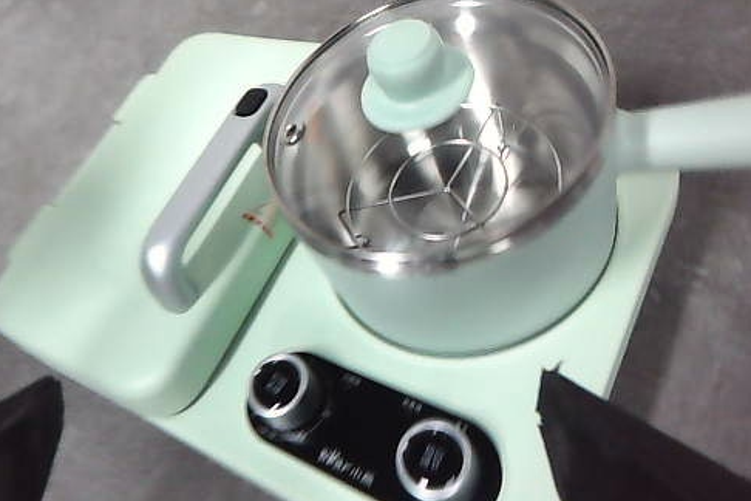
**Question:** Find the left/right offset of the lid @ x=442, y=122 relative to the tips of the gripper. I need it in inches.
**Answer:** 2.4 inches right

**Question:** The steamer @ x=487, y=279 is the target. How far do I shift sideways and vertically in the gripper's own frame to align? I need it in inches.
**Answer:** 3.0 inches right, then 1.9 inches down

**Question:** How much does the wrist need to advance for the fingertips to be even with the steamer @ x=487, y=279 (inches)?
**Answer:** approx. 6.0 inches

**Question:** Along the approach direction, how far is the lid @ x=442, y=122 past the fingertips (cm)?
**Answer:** approx. 19.7 centimeters

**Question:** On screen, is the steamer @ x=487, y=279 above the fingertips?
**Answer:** yes

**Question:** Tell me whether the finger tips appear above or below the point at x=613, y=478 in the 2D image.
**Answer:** above

